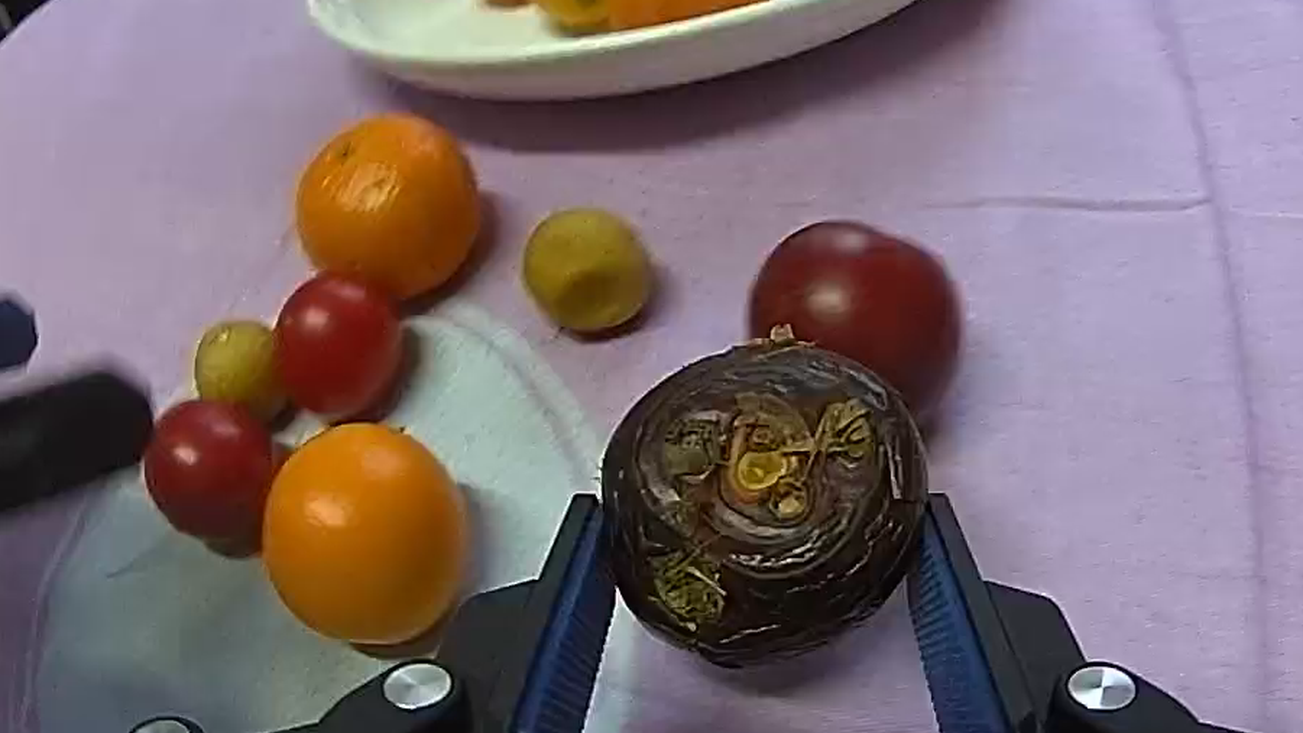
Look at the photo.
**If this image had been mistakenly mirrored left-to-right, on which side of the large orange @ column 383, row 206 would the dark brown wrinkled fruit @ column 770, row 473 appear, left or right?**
Left

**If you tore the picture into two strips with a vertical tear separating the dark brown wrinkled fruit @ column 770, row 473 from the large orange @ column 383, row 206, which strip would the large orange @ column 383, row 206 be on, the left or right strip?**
Left

